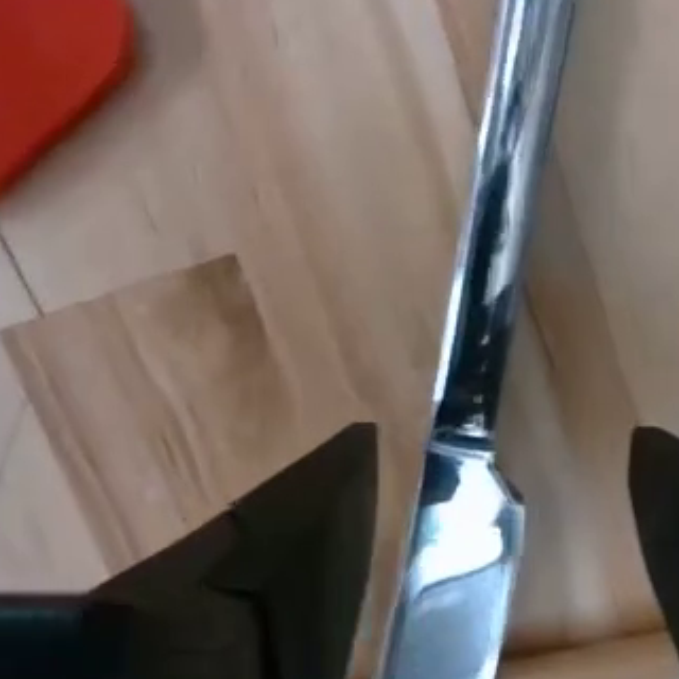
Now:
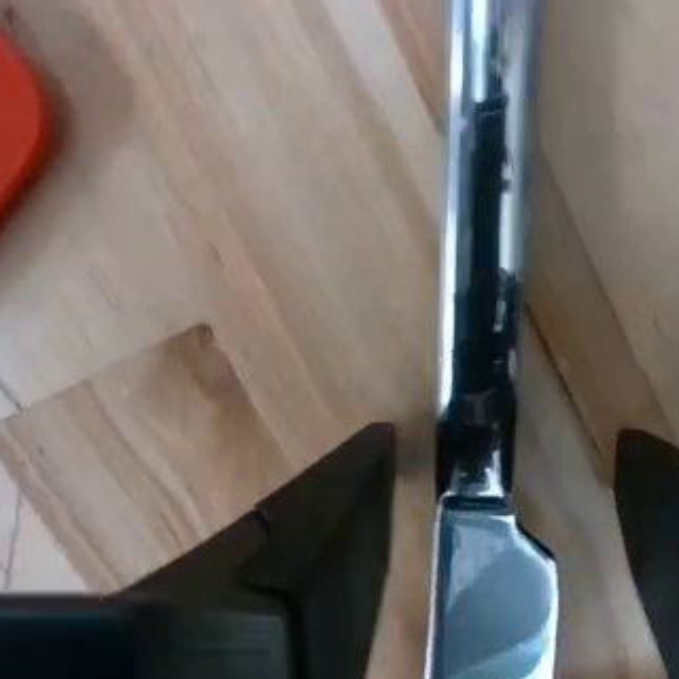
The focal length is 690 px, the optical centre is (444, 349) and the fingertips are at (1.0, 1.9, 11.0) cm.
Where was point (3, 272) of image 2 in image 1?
[51, 183]
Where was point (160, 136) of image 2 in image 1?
[223, 82]
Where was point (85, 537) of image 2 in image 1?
[82, 448]
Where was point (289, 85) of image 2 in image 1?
[346, 51]
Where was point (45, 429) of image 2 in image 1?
[62, 337]
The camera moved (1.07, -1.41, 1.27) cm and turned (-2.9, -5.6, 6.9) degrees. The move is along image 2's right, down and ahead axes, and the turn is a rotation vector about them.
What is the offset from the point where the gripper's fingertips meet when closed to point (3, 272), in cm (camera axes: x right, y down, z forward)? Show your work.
In image 1: (51, 183)
Lens distortion: small
With the camera's turn undone = (51, 183) rotated by (2.9, 5.6, -6.9) degrees = (114, 198)
Parallax in x = 114 - 3 = 111 px
Pixels from centre = 114 - 444 = -330 px
Depth = (focal length * move right - pixels from centre * move ahead) / parallax = (690 * 1.07 - (-330) * 1.27) / 111 = (738.3 - (-419.1)) / 111 = 1157.4 / 111 = 10.4 cm
Right of the camera = (x - centre x) * depth / focal length = (3 - 444) * 10.4 / 690 = -6.6 cm
Down from the camera = (y - centre y) * depth / focal length = (272 - 349) * 10.4 / 690 = -1.2 cm
Offset = (right, down, depth) - fingertips = (-6.6, -1.2, 10.4) - (1.0, 1.9, 11.0) = (-7.6, -3.1, -0.6) cm
Between the fingers? no
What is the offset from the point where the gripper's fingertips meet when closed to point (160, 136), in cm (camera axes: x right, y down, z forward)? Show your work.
In image 1: (223, 82)
Lens distortion: small
With the camera's turn undone = (223, 82) rotated by (2.9, 5.6, -6.9) degrees = (260, 74)
Parallax in x = 260 - 160 = 100 px
Pixels from centre = 260 - 444 = -184 px
Depth = (focal length * move right - pixels from centre * move ahead) / parallax = (690 * 1.07 - (-184) * 1.27) / 100 = (738.3 - (-233.68)) / 100 = 971.98 / 100 = 9.7 cm
Right of the camera = (x - centre x) * depth / focal length = (160 - 444) * 9.7 / 690 = -4.0 cm
Down from the camera = (y - centre y) * depth / focal length = (136 - 349) * 9.7 / 690 = -3.0 cm
Offset = (right, down, depth) - fingertips = (-4.0, -3.0, 9.7) - (1.0, 1.9, 11.0) = (-5.0, -4.9, -1.3) cm
Between the fingers? no
